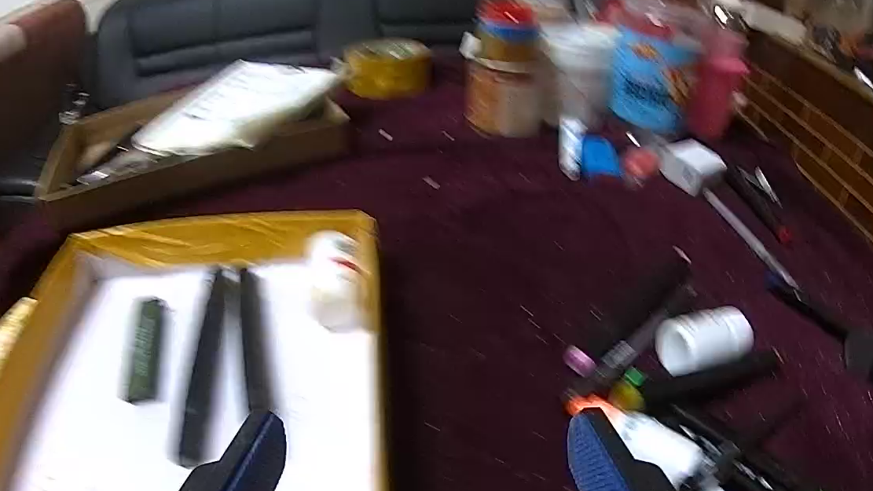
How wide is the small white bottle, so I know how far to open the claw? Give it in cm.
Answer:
3.5 cm
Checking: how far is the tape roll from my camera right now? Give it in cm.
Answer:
55.0 cm
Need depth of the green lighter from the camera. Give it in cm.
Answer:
25.7 cm
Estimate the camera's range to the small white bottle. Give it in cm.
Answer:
27.8 cm
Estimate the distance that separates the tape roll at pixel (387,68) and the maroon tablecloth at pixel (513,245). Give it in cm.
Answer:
32.7 cm
